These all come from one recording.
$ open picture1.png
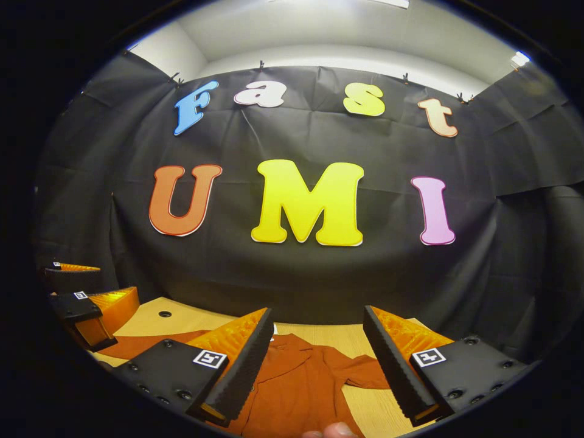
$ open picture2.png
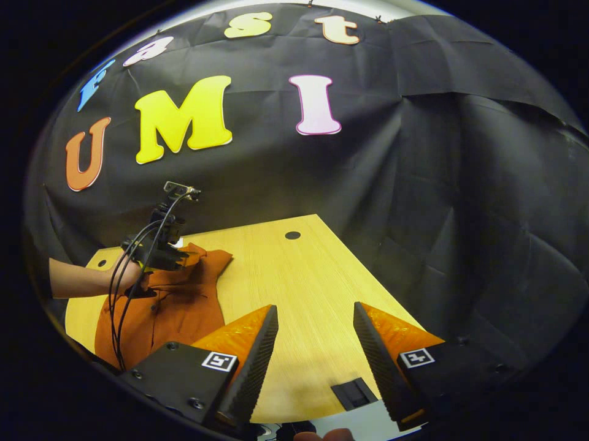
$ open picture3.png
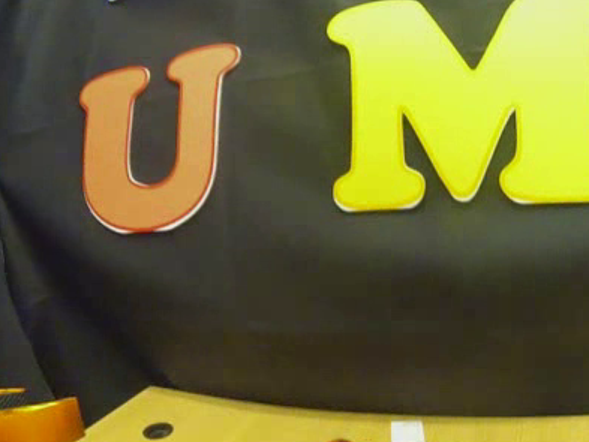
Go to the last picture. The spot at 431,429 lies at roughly 61.2 cm from the camera.
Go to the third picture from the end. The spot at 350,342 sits 48.0 cm from the camera.
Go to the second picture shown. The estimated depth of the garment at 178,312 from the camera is 35.1 cm.
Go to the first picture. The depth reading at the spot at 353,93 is 71.8 cm.
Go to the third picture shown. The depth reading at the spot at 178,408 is 79.9 cm.
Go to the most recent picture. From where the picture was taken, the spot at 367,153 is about 59.3 cm away.
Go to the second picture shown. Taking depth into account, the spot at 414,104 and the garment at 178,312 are 114.1 cm apart.
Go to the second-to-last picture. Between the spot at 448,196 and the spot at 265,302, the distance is 73.5 cm.
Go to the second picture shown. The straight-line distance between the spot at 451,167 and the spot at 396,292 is 72.4 cm.
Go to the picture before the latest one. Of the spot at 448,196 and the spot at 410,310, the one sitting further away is the spot at 410,310.
